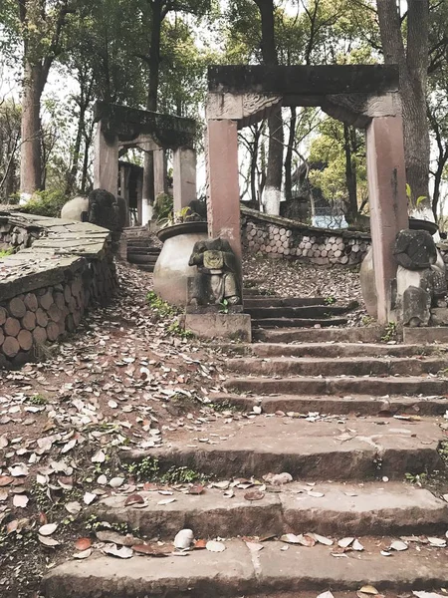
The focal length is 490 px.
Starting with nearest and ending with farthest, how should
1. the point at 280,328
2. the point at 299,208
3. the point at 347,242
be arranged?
the point at 280,328, the point at 347,242, the point at 299,208

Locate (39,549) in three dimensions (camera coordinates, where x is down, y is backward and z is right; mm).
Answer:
(1243, -2422, -917)

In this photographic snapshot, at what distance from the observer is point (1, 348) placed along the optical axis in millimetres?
3953

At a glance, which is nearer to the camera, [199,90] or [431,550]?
[431,550]

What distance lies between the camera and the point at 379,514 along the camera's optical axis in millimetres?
2684

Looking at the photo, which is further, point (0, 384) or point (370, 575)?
point (0, 384)

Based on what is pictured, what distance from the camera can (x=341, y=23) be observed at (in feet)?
65.7

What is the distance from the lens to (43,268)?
4.73m

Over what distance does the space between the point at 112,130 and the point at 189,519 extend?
11322 mm

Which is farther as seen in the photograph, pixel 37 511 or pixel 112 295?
pixel 112 295

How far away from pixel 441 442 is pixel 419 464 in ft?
1.02

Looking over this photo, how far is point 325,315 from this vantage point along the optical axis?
23.0 ft

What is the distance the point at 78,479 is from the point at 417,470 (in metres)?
2.13

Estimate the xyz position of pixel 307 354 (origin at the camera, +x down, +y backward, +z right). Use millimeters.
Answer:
(595, -5254, 895)

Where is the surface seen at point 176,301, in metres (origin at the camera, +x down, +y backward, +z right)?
(0.03, -6.60, -0.64)

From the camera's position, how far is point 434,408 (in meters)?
4.11

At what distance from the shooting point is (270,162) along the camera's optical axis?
49.0 ft

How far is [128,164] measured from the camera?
21.8 meters

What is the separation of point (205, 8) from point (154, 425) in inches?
774

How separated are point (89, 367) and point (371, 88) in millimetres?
4996

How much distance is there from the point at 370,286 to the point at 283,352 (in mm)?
1934

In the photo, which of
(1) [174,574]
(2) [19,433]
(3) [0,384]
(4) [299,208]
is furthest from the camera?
(4) [299,208]

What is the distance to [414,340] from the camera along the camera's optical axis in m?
5.43
